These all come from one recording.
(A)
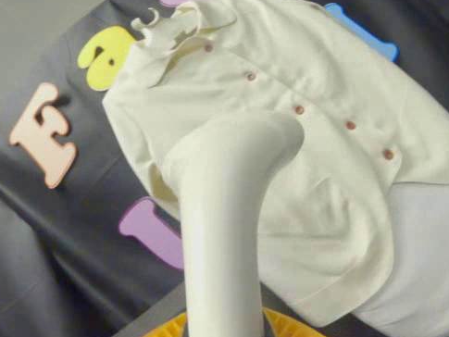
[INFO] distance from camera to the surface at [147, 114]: 47.0 cm
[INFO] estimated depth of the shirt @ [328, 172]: 39.3 cm
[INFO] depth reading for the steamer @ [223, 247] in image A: 11.9 cm
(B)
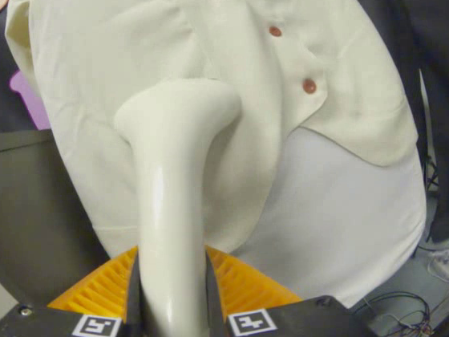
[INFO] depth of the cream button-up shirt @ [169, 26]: 22.3 cm
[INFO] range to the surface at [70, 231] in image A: 79.3 cm
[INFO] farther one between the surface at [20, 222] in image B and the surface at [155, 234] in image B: The surface at [20, 222] in image B
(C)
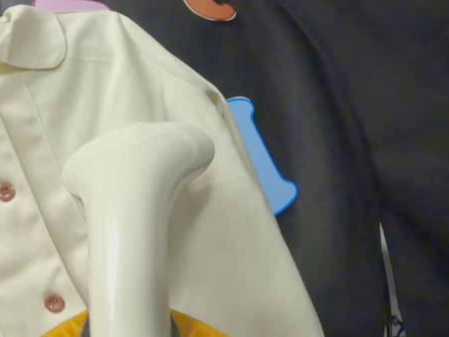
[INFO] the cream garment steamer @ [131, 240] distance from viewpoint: 12.1 cm
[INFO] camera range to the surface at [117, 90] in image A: 50.0 cm
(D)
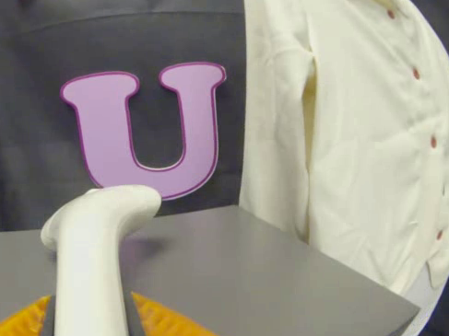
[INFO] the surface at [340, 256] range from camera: 27.0 cm
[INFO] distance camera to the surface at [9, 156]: 45.6 cm
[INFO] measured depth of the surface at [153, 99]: 53.8 cm
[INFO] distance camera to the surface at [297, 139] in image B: 26.0 cm
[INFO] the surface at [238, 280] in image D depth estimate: 20.5 cm
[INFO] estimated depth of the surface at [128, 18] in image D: 50.2 cm
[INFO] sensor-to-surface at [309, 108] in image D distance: 27.4 cm
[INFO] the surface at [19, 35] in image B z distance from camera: 19.6 cm
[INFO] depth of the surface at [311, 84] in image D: 26.7 cm
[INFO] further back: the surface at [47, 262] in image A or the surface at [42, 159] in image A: The surface at [42, 159] in image A
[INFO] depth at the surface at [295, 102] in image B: 25.3 cm
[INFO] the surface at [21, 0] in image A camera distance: 148.3 cm
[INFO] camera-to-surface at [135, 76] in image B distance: 22.1 cm
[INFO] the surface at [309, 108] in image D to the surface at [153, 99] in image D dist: 34.8 cm
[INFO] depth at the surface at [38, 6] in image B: 19.1 cm
